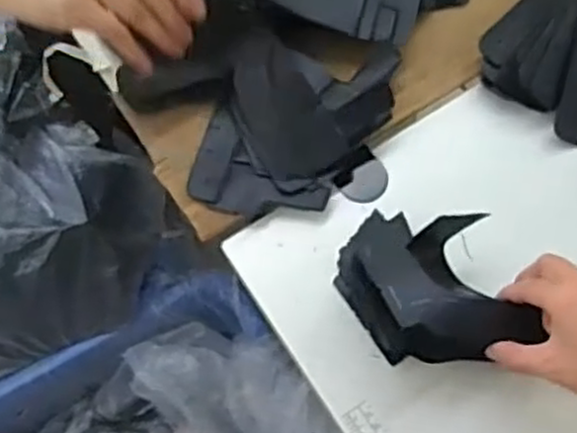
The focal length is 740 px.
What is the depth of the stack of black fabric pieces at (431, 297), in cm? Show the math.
Edges: (350, 309), (540, 310)
Actual size ≈ 13.5 cm
Size in the image = √((540 − 350)² + (310 − 309)²) = 190 px
Distance from the camera = focal length × actual size ÷ size in the image = 740 × 13.5 ÷ 190 = 52.6 cm
